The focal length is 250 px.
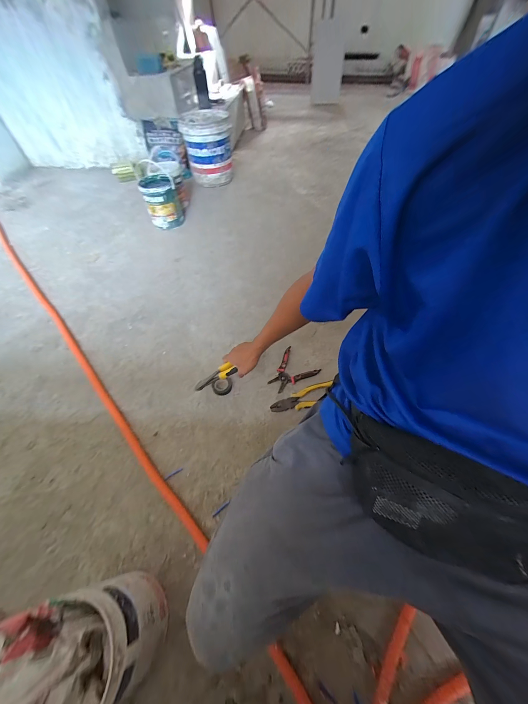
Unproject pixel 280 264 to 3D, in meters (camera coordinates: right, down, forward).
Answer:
(0.074, -0.406, 1.157)

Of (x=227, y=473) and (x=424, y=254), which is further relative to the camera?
(x=227, y=473)

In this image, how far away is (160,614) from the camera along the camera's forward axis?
47.8 centimetres

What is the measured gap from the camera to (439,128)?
158mm

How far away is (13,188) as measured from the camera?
1.622 metres

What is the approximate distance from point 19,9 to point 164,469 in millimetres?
2005

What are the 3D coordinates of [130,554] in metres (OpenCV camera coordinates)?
(-0.304, 0.461, 0.568)

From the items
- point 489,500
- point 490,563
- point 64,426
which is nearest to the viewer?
point 489,500

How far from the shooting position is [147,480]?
2.110ft

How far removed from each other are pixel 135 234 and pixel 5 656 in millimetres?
1434

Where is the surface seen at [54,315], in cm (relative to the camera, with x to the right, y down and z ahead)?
(-83.0, -14.6, 99.1)

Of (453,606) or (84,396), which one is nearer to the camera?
(453,606)

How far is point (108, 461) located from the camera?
682 mm

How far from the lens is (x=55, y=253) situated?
4.046 feet

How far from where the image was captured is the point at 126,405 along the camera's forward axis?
2.534 ft

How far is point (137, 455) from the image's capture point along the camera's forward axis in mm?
673

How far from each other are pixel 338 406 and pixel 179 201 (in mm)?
1347

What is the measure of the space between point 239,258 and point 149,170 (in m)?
0.630

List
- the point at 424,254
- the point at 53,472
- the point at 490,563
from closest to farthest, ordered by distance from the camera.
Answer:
the point at 424,254 < the point at 490,563 < the point at 53,472

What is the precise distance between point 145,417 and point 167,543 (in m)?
0.330

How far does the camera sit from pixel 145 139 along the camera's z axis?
1.485m

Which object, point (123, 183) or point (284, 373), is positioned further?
point (123, 183)

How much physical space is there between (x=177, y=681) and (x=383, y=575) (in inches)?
18.77
